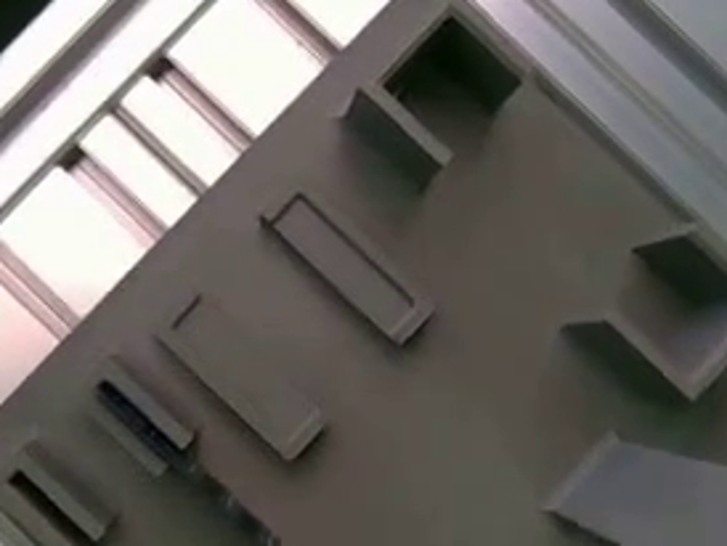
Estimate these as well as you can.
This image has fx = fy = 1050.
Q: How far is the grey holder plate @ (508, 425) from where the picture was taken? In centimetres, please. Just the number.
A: 33.0
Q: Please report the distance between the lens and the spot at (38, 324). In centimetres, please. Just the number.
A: 32.1
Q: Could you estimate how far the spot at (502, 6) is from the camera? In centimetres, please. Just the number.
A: 34.6
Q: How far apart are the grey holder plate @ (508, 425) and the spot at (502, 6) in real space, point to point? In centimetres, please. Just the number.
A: 13.3
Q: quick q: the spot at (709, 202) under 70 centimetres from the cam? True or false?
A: true
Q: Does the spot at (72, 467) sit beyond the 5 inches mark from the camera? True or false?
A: true
